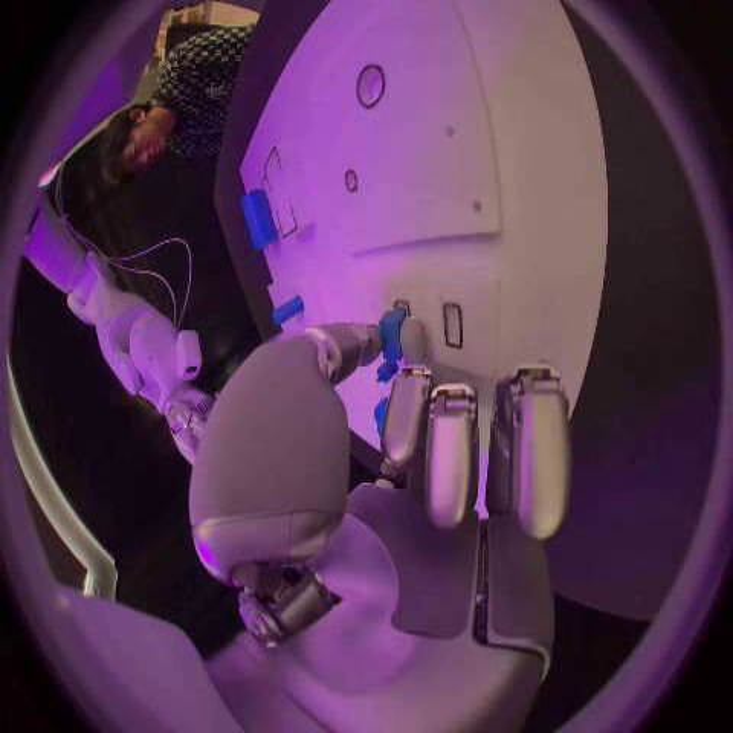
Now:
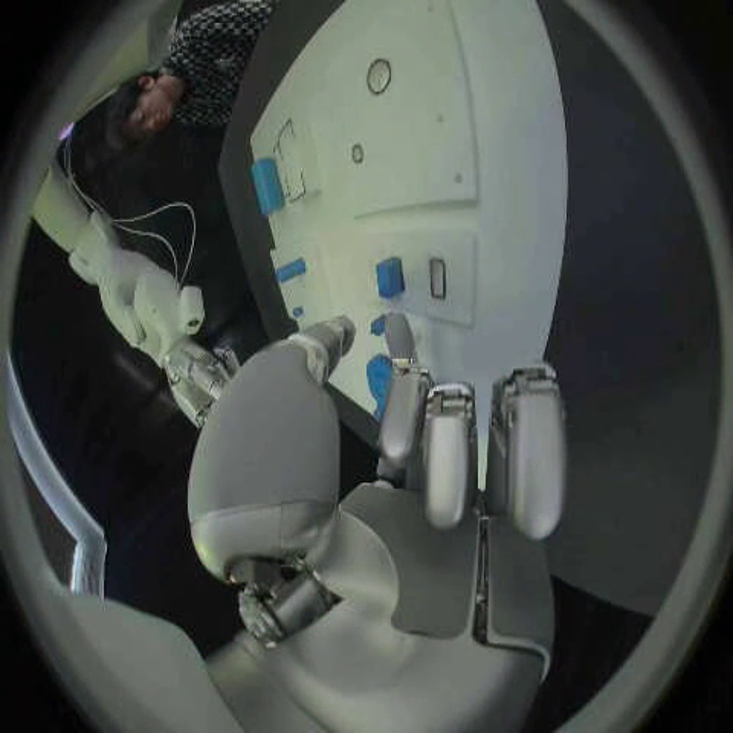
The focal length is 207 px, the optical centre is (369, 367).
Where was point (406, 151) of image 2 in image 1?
[410, 175]
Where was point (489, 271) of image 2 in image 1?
[514, 316]
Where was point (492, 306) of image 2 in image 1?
[517, 355]
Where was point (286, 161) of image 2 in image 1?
[275, 191]
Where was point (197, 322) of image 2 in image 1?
[195, 368]
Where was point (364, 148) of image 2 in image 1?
[358, 174]
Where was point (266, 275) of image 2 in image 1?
[265, 311]
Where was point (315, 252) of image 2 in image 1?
[312, 291]
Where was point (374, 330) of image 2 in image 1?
[381, 377]
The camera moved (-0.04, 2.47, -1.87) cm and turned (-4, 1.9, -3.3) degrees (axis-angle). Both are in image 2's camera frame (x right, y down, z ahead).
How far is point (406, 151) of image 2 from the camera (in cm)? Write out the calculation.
Match in image 1: (410, 175)
Lens distortion: too large to triangulate
Depth by eye ≈ 10.4 cm
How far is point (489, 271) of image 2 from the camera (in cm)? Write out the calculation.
Match in image 1: (514, 316)
Lens distortion: too large to triangulate
Depth by eye ≈ 11.1 cm
